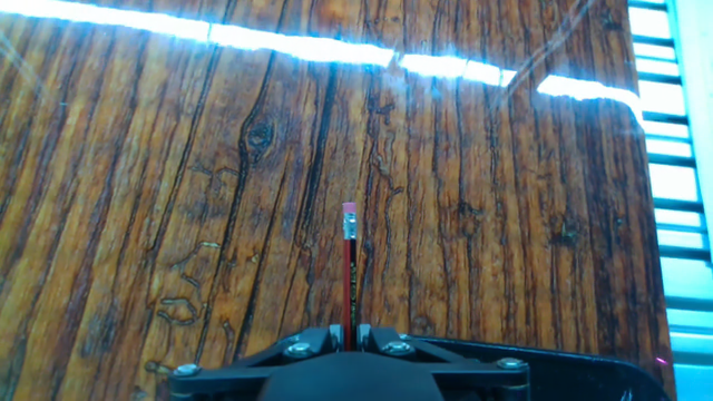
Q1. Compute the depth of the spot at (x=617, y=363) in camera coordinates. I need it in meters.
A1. about 0.351 m

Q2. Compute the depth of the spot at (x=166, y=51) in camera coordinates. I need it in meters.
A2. about 0.403 m

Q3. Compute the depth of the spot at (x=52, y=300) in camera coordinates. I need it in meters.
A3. about 0.334 m

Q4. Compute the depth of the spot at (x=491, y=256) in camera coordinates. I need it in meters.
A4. about 0.380 m

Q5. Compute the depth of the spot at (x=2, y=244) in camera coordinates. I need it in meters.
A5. about 0.341 m

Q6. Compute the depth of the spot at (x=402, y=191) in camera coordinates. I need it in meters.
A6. about 0.389 m

